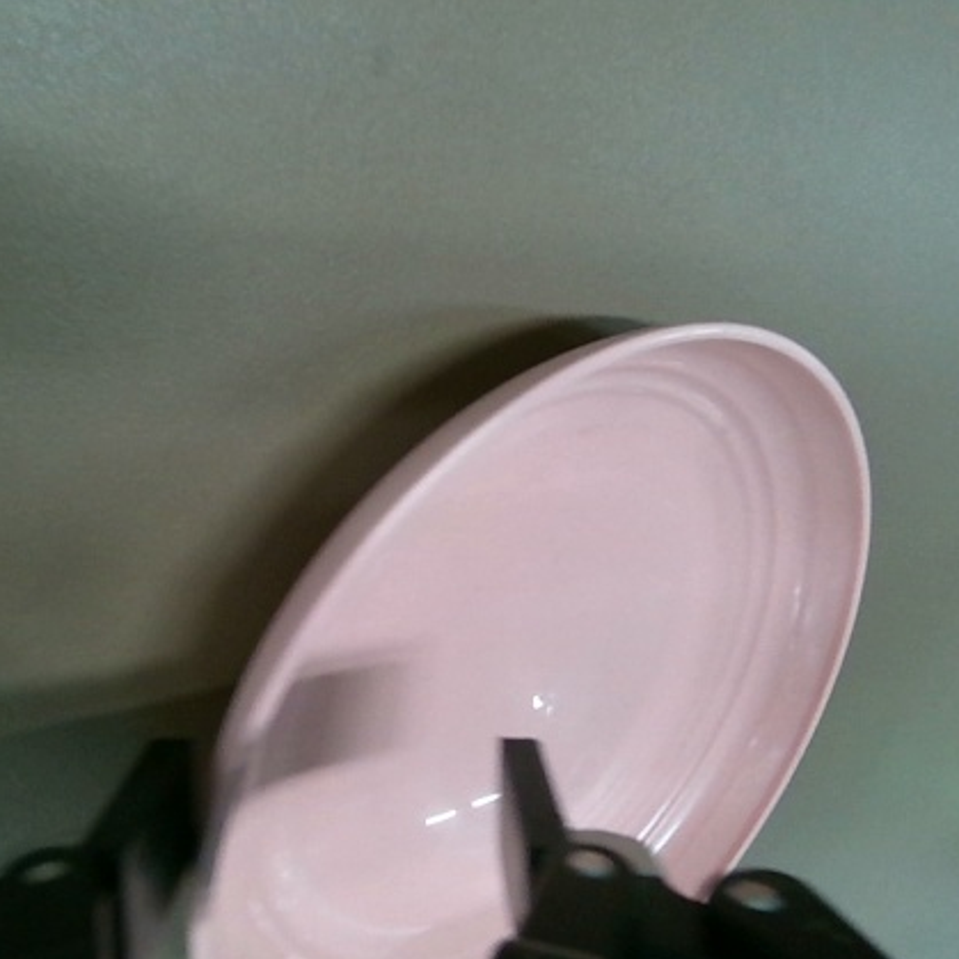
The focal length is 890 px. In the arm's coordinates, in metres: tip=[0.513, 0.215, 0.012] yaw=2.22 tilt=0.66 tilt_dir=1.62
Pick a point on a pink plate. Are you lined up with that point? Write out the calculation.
Pink plate: pixel (609, 568)
Where the gripper would land if lowered straight down: (313, 742)
Gap right in the picture ≈ 0.082 m
Gap up in the picture ≈ 0.008 m
Picture right, in the arm's axes = (cos(yaw), sin(yaw)) = (cos(2.22), sin(2.22)) = (-0.605, 0.797)
Picture up, in the arm's axes = (-sin(yaw), cos(yaw)) = (-0.797, -0.605)
Move = gap right · picture right + gap up · picture up = 0.082 · (-0.605, 0.797) + 0.008 · (-0.797, -0.605) = (-0.056, 0.061) m
New position = tip + move = (0.513, 0.215) + (-0.056, 0.061) = (0.457, 0.276) m
Distance to move = √((-0.056)² + 0.061²) = 0.083 m
Lined up (within 0.02 m)? 0.083 ≥ 0.02, so no
